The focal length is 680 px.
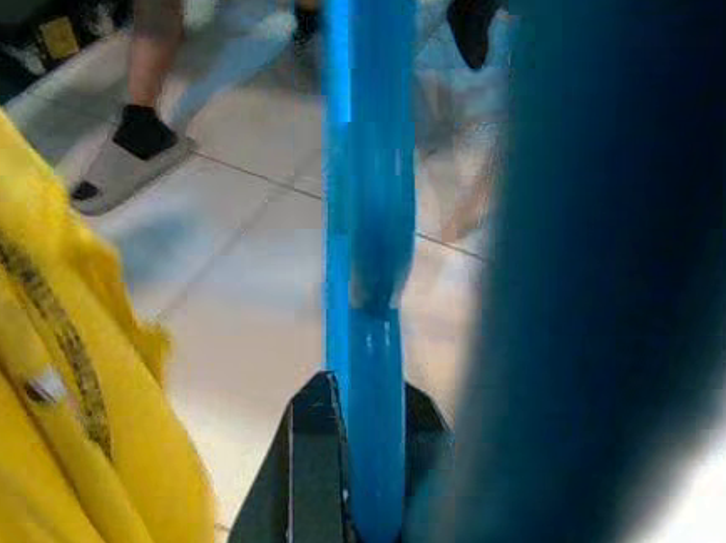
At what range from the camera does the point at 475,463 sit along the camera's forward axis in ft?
0.209

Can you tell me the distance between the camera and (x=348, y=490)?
0.071 m

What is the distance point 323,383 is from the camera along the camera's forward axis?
0.094m

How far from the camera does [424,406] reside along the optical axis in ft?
0.277

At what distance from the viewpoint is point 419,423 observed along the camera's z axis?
80 mm

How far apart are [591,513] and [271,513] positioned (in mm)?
33

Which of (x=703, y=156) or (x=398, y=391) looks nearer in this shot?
(x=703, y=156)

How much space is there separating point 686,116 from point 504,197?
0.56 inches

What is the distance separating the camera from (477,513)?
0.211ft

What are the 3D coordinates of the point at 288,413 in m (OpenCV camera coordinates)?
(-0.010, 0.019, 0.087)

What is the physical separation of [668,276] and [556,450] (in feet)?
0.054

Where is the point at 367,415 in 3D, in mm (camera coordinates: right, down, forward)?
(0, 15, 71)

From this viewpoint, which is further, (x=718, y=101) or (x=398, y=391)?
(x=398, y=391)

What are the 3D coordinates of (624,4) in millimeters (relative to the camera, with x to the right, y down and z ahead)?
(17, -18, 48)

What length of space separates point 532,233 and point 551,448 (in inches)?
0.71

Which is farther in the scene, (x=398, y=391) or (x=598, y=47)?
(x=398, y=391)

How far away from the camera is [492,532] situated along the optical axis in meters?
0.063

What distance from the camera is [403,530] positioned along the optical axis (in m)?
0.070

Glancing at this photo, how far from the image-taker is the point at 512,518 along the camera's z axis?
0.061m
